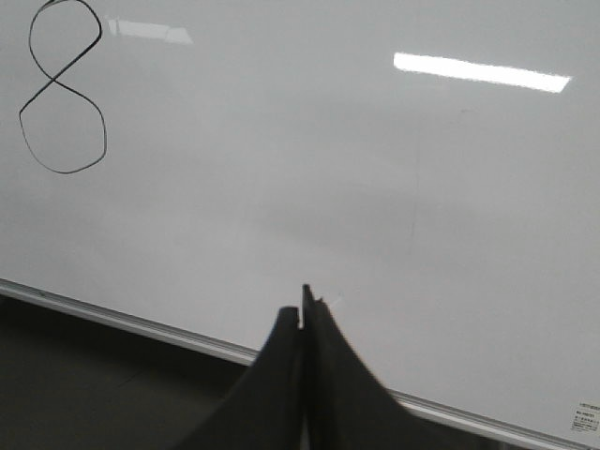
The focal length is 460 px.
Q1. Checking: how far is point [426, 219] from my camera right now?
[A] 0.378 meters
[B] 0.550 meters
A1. [A] 0.378 meters

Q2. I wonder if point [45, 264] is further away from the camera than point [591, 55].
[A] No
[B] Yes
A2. [B] Yes

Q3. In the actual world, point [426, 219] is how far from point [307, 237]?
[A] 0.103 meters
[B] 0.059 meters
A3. [A] 0.103 meters

